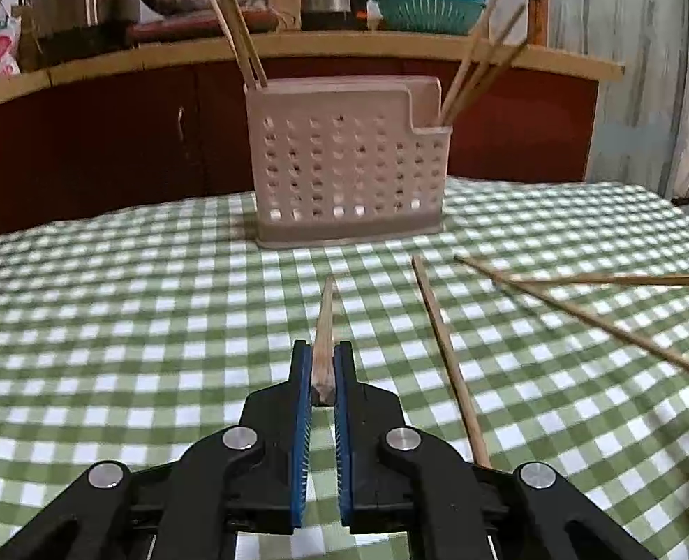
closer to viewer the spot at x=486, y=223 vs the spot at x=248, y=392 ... The spot at x=248, y=392.
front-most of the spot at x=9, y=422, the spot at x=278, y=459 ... The spot at x=278, y=459.
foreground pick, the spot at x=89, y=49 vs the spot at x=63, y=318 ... The spot at x=63, y=318.
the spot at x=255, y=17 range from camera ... 32 in.
